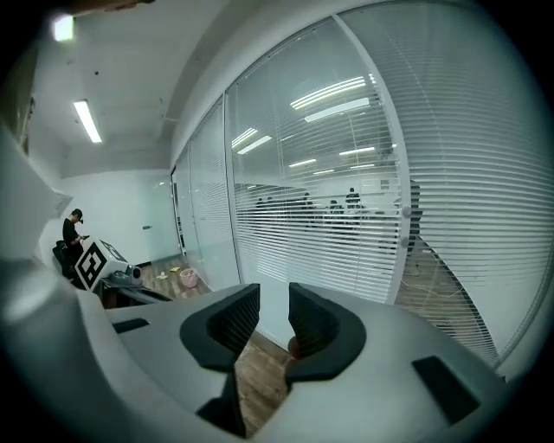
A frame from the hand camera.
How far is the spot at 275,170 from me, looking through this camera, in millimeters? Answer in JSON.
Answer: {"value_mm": 728}
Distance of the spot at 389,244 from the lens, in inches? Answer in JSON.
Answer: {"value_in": 16.4}
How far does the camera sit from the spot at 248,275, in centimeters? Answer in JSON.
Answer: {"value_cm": 104.5}
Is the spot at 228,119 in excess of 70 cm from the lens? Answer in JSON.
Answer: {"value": true}
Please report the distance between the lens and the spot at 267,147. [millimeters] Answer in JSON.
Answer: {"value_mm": 740}
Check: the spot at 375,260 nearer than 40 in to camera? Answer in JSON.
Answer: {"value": true}
